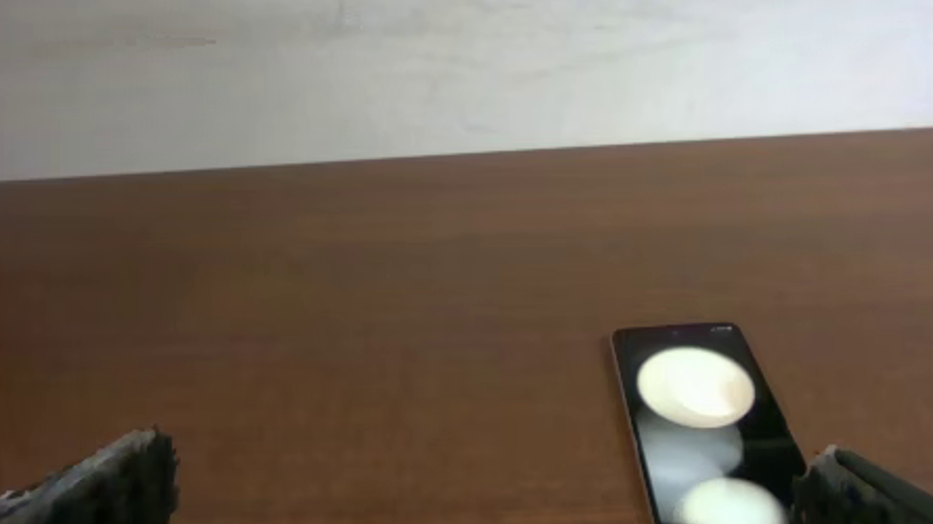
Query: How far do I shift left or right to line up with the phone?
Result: Right by 97 mm.
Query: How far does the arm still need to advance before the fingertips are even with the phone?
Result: Around 161 mm.
